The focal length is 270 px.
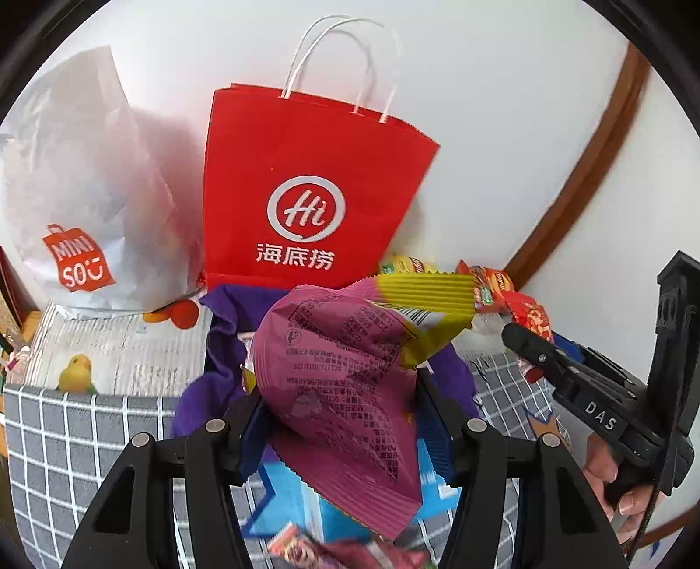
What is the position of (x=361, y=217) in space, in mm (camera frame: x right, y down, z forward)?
(18, -98, 296)

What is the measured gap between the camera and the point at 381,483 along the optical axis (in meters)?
0.074

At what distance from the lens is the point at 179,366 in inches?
10.43

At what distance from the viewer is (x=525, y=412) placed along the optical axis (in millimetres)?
377

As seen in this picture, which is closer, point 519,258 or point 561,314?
point 561,314

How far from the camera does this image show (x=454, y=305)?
87 millimetres

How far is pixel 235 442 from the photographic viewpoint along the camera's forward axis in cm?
6.7

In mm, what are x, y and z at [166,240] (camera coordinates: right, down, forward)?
(-205, -72, 254)

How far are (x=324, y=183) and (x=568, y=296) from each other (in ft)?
2.015

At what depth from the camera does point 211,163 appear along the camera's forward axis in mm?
207

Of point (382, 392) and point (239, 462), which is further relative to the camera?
point (382, 392)

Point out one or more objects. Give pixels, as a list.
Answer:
- white bag (83, 197)

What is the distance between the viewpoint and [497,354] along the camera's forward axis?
0.447 m

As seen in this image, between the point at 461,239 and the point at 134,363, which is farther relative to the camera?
the point at 461,239

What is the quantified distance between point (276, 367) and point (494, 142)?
48.2 centimetres

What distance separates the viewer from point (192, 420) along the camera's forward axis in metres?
0.200

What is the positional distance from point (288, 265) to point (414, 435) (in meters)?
0.278

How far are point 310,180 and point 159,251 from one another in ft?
0.612
